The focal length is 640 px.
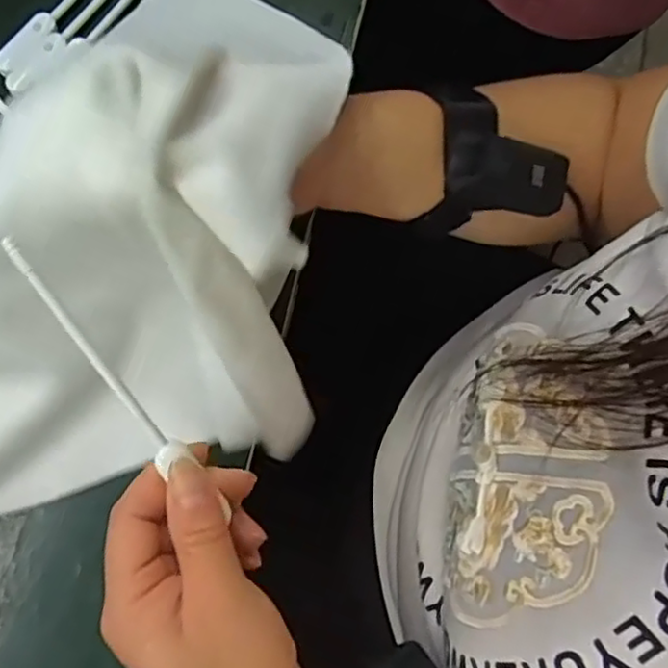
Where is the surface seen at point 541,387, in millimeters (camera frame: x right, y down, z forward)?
(87, 22, 288)

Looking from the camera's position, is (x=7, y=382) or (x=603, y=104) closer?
(x=7, y=382)

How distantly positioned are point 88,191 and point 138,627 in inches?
6.45

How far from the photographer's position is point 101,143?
0.762 feet

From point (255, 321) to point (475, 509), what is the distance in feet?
0.432

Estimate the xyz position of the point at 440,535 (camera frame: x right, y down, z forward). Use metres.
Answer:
(0.052, 0.102, 0.344)

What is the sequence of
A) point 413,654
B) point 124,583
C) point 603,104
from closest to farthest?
point 124,583
point 413,654
point 603,104

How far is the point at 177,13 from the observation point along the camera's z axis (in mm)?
330

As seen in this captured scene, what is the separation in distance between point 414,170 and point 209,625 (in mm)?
220

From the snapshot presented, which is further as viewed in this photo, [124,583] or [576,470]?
[576,470]

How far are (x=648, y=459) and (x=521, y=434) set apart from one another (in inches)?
2.47

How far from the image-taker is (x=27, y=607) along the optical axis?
0.309 meters

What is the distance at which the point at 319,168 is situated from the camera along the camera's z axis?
315 mm

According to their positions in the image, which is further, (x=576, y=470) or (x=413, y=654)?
(x=413, y=654)

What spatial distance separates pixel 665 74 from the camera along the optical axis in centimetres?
37.0

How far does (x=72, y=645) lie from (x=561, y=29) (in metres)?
0.630

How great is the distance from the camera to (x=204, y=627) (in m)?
0.235

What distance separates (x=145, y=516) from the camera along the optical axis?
0.255 metres

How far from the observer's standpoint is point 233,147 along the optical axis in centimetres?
24.1

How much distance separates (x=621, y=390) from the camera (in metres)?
0.259

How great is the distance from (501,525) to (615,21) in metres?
0.525

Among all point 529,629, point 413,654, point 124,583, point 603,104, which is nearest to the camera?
point 124,583

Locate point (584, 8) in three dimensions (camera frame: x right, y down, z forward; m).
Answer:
(0.223, -0.296, 0.588)
